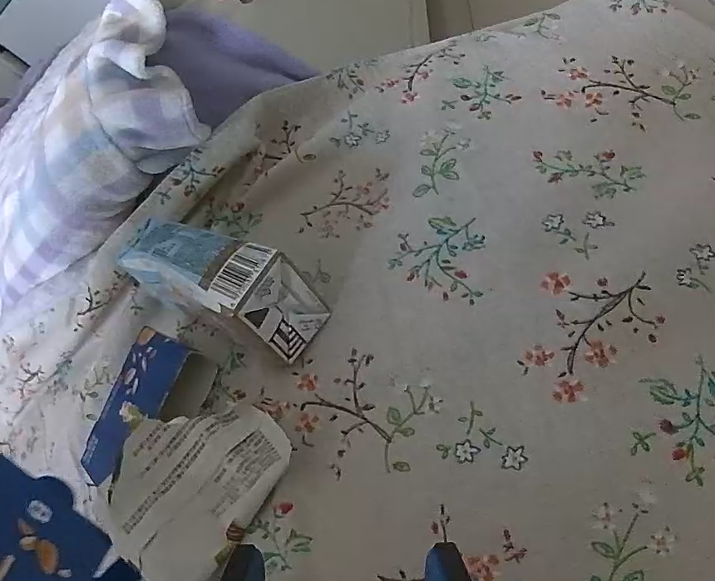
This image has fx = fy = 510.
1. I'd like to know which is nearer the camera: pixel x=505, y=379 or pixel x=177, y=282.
pixel x=505, y=379
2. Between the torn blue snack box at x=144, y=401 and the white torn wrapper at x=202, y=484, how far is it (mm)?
57
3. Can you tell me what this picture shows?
A light-blue carton, torn pieces of dark blue packaging and a crumpled pale wrapper lie on floral fabric, with a checked, ruffled cloth item at the upper left.
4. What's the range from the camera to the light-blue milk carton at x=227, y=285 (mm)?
209
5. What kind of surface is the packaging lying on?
Flower-patterned fabric
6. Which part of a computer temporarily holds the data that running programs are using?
RAM
